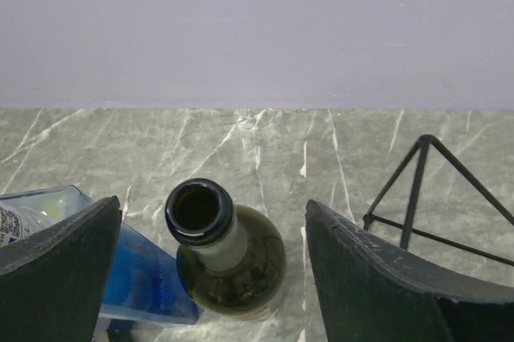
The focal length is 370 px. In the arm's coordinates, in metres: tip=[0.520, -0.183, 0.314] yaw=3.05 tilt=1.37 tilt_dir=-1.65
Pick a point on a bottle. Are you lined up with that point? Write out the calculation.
Bottle: at (232, 261)
Where the gripper would land if lowered vertically: (213, 210)
Error right in the picture ≈ 0.004 m
Error up in the picture ≈ -0.009 m
Picture right, in the arm's axes = (cos(yaw), sin(yaw)) = (cos(3.05), sin(3.05)) = (-0.996, 0.091)
Picture up, in the arm's axes = (-sin(yaw), cos(yaw)) = (-0.091, -0.996)
Move = error right * picture right + error up * picture up = 0.004 * (-0.996, 0.091) + (-0.009) * (-0.091, -0.996) = (-0.003, 0.009) m
New position = tip + move = (0.520, -0.183) + (-0.003, 0.009) = (0.517, -0.174) m
Distance to move = sqrt((-0.003)^2 + 0.009^2) = 0.009 m
Lined up (within 0.02 m)? 0.009 < 0.02, so yes
